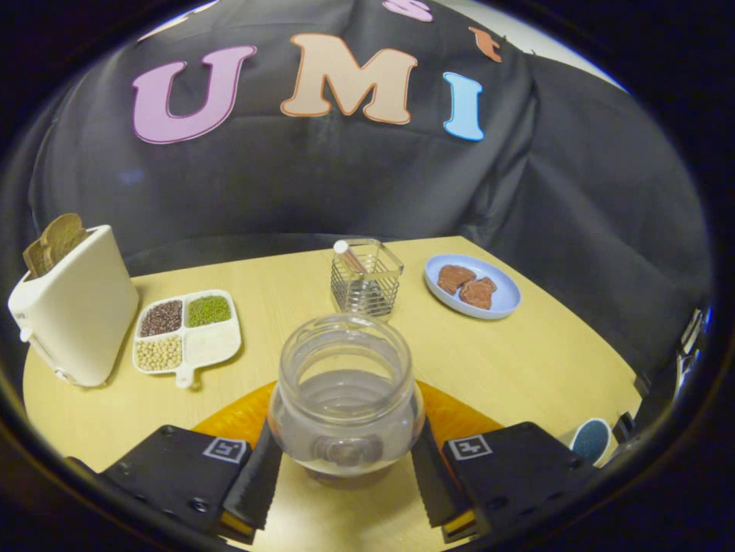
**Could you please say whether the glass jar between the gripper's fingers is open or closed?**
Open, with no lid

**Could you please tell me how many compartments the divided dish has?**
Four compartments

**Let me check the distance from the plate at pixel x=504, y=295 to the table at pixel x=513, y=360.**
roughly 172 millimeters

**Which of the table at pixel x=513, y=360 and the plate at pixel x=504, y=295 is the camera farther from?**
the plate

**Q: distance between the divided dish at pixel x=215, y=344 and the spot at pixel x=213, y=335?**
roughly 16 millimeters

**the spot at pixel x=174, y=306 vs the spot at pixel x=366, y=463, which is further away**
the spot at pixel x=174, y=306

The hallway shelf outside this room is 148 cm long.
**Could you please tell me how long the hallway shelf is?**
The hallway shelf is 148 cm long.

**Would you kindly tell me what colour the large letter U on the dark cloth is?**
The letter U is purple.

